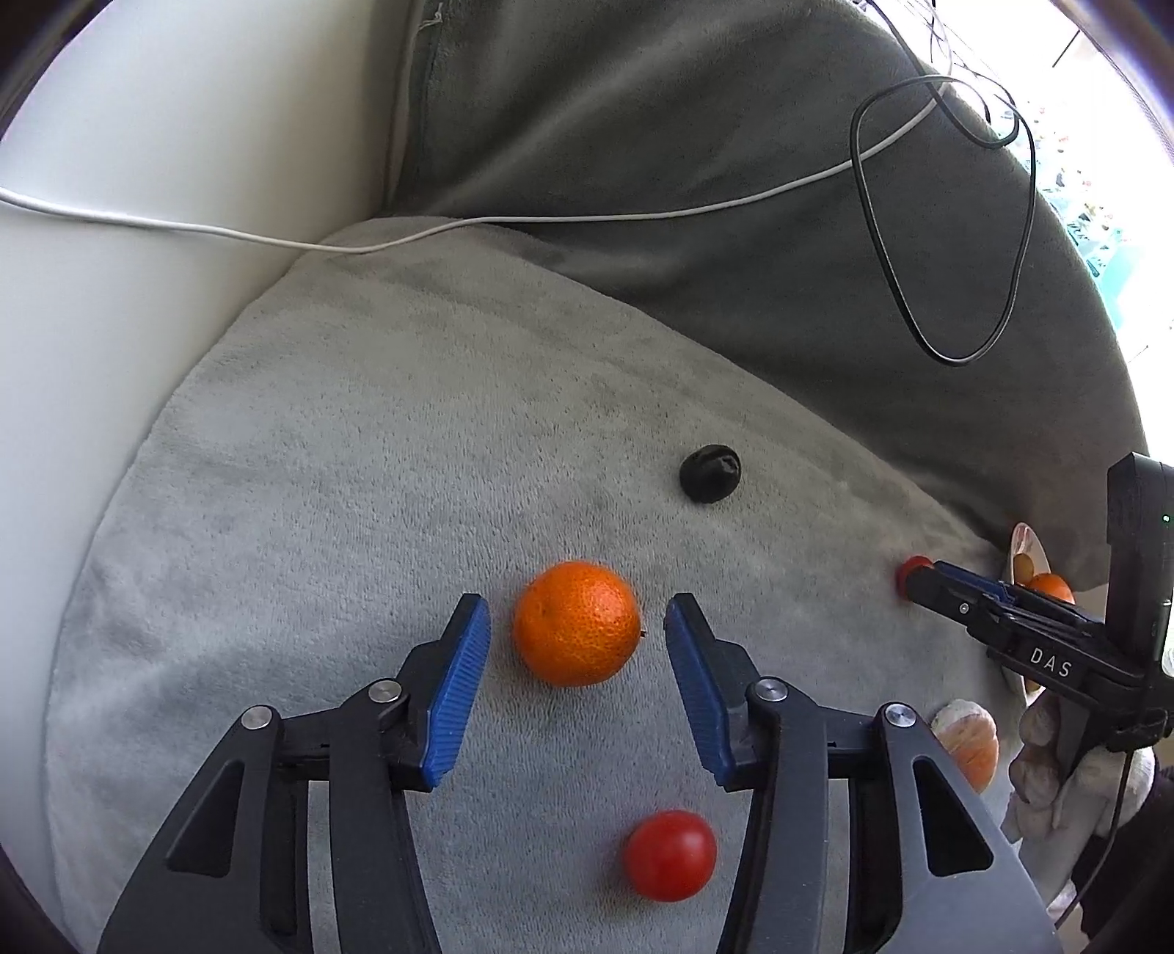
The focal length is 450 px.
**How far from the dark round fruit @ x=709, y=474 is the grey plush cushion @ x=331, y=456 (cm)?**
Around 13.7 centimetres.

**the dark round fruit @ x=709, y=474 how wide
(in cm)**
About 2.5 centimetres.

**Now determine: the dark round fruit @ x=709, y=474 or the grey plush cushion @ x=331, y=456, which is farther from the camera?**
Looks like the dark round fruit.

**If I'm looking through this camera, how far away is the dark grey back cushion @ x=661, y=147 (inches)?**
It's roughly 6.4 inches from the lens.

